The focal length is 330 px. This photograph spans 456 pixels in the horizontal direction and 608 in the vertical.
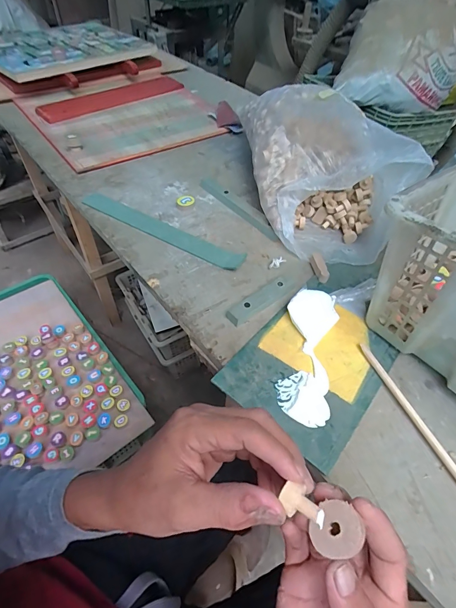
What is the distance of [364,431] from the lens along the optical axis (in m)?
0.337

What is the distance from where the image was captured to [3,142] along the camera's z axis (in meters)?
1.467

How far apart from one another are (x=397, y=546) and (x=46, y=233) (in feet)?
5.870

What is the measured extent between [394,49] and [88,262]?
1127 millimetres

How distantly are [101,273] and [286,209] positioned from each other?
78.5 cm

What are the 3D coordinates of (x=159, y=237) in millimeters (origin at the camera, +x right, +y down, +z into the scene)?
(-106, -104, 515)

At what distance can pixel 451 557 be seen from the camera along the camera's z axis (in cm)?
27.5

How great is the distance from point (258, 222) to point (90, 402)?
1.906 feet

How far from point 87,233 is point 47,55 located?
0.446m

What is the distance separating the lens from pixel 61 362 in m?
0.849

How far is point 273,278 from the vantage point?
465 millimetres

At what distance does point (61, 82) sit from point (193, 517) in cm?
95.1

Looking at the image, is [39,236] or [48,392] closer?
[48,392]

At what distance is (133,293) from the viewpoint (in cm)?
113.7

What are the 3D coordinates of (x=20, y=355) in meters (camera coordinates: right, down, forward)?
(-0.540, 0.133, 0.857)

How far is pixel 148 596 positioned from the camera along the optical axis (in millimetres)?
363

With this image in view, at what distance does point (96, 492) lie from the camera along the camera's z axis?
0.230 meters

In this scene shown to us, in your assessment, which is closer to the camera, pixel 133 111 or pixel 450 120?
pixel 133 111

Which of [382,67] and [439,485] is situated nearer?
[439,485]

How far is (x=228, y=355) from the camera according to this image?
0.386m

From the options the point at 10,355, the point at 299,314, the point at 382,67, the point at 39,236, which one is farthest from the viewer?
the point at 39,236

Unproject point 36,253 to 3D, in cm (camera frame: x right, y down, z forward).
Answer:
(-89.5, -23.5, 153.9)

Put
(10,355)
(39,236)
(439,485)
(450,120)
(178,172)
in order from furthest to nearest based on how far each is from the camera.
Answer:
(39,236) → (450,120) → (10,355) → (178,172) → (439,485)
